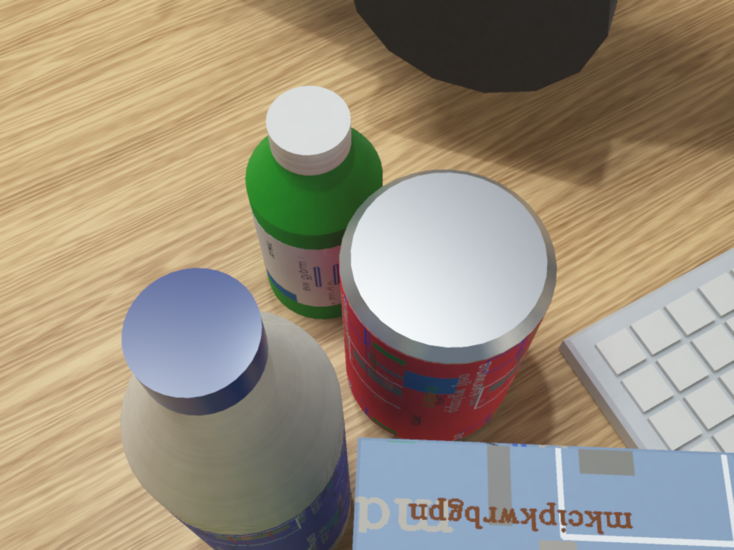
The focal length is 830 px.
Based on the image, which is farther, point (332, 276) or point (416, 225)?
point (332, 276)

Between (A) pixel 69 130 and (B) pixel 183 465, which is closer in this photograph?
(B) pixel 183 465

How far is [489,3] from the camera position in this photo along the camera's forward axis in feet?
1.083

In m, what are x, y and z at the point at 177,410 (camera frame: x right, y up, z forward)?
(-0.041, -0.030, 0.182)

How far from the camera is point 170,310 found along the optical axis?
0.180 meters

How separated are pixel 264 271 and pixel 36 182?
0.421 ft

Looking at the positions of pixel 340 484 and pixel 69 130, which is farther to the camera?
pixel 69 130

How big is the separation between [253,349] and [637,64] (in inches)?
13.89

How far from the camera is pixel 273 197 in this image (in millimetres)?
311

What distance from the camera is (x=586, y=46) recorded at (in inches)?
13.10

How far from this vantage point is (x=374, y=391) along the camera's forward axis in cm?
32.3

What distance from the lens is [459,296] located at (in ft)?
0.895

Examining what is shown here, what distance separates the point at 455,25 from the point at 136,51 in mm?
199

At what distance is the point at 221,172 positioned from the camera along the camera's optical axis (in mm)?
424

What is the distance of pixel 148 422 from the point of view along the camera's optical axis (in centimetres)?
20.4

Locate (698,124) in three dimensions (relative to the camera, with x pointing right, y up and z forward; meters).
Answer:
(0.174, 0.079, 0.437)
